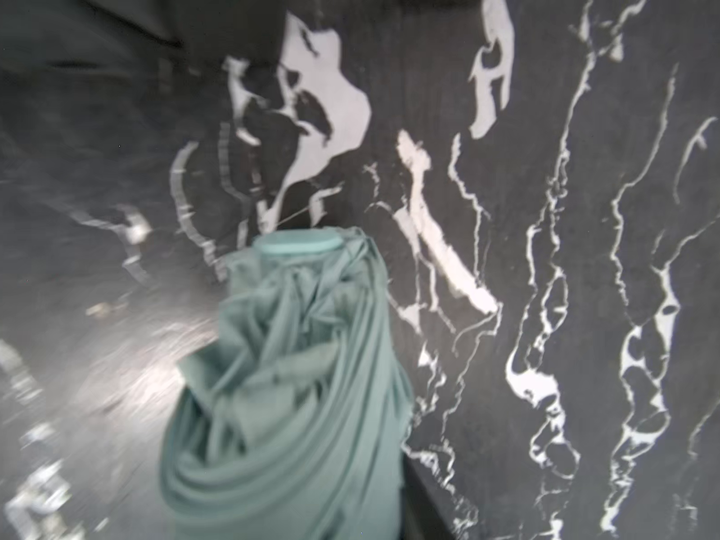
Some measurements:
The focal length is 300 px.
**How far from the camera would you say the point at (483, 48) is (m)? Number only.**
0.099

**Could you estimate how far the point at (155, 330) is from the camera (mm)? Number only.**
97

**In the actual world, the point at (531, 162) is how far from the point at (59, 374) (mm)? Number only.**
179

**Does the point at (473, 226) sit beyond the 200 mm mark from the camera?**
No

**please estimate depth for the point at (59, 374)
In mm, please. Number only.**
93

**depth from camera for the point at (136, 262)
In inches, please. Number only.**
3.5

